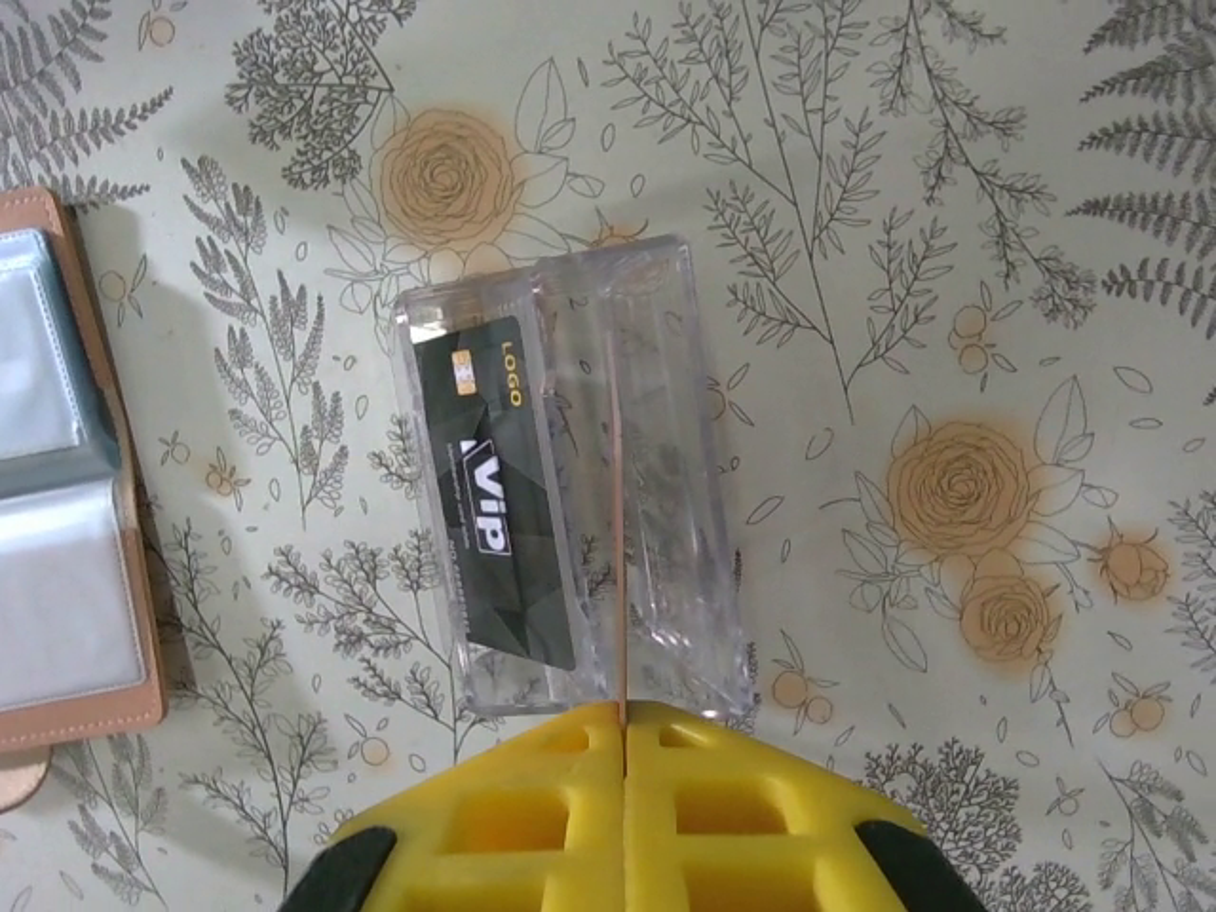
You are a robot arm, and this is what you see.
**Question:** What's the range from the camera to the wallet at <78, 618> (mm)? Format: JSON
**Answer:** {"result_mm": 214}

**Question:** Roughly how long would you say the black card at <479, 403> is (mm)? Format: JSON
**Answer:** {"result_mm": 84}

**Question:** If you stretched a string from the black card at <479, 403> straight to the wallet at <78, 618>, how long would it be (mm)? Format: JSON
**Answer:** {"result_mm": 140}

